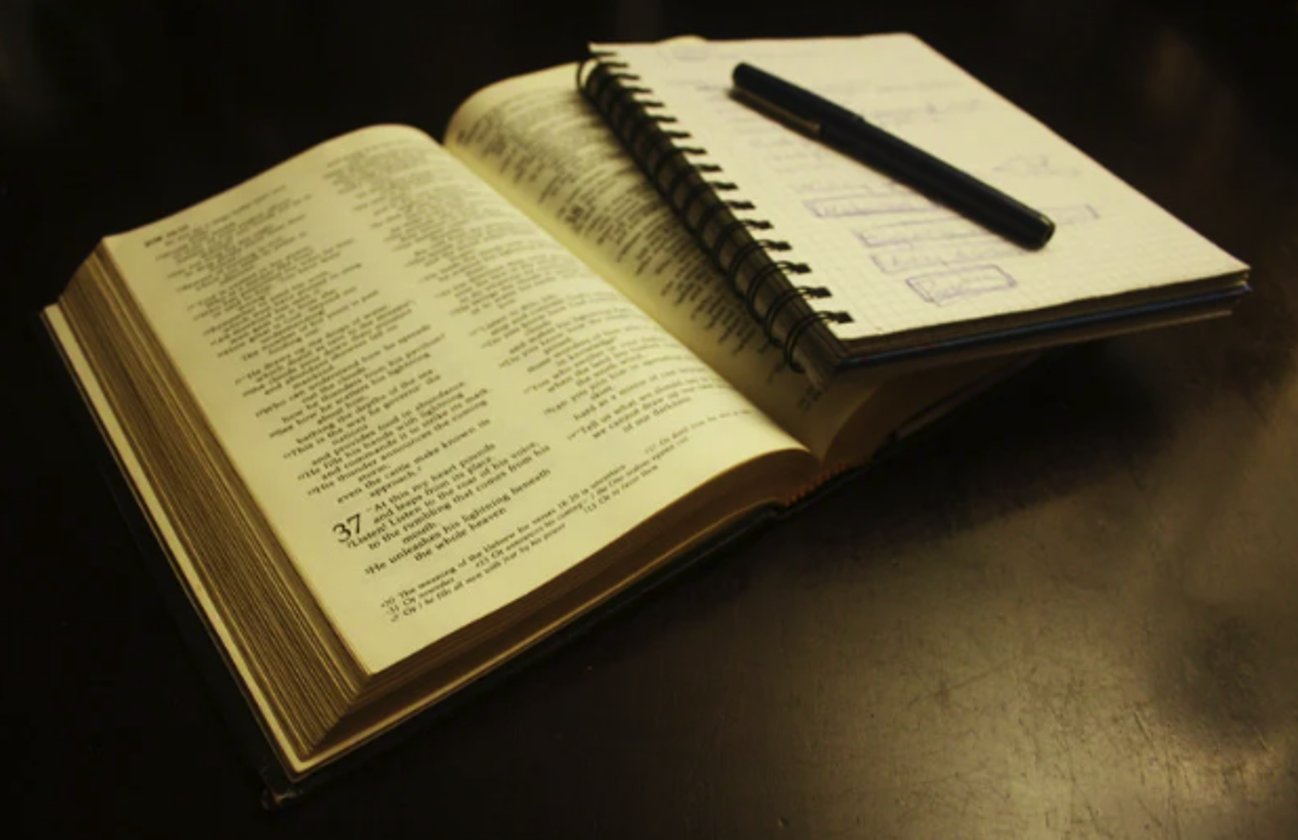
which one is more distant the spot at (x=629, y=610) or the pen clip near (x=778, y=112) The pen clip near (x=778, y=112).
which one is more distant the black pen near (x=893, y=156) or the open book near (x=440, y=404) The black pen.
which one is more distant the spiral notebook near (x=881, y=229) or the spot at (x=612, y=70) The spot at (x=612, y=70).
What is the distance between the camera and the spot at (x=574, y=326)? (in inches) Approx. 15.8 inches.
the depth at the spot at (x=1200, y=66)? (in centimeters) Approx. 62.5 centimeters.
